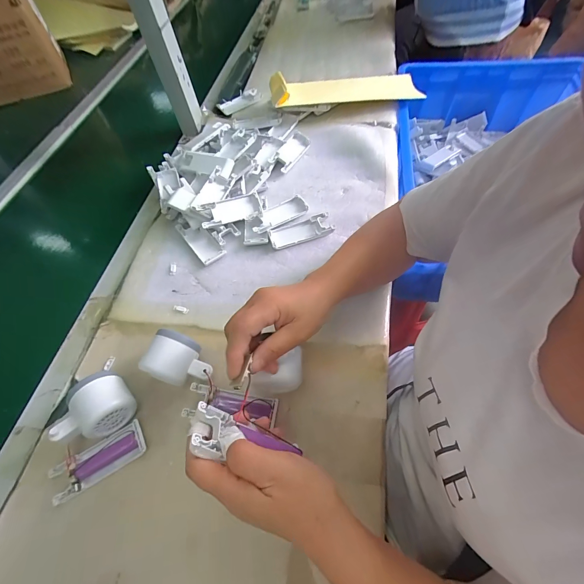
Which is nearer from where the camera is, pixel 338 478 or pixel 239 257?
pixel 338 478

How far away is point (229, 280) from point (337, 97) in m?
0.557

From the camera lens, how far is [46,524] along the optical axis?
12.88 inches

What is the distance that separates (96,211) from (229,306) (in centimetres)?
85.3

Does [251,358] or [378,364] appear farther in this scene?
[378,364]

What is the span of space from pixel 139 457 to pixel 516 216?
43.3 cm

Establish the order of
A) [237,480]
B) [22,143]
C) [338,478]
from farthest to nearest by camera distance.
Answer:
[22,143], [338,478], [237,480]

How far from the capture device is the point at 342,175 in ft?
1.834

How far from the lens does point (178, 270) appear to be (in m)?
0.485

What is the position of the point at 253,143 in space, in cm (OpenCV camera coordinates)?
(-7.3, -27.8, 58.1)

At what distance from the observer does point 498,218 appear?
0.230m

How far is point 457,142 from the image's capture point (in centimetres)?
76.6

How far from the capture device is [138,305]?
1.467 ft

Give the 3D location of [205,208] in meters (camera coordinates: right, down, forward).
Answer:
(-0.136, -0.132, 0.489)

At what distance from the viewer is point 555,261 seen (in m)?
0.190

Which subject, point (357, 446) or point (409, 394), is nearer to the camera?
point (357, 446)

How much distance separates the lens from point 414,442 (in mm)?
345

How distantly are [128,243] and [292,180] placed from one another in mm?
306

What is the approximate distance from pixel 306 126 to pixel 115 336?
0.539 meters

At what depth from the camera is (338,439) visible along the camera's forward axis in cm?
35.0

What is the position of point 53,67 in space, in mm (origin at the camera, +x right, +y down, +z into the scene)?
(-612, -576, 795)

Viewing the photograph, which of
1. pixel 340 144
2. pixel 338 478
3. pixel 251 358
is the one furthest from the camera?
pixel 340 144

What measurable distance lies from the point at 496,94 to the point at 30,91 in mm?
1196
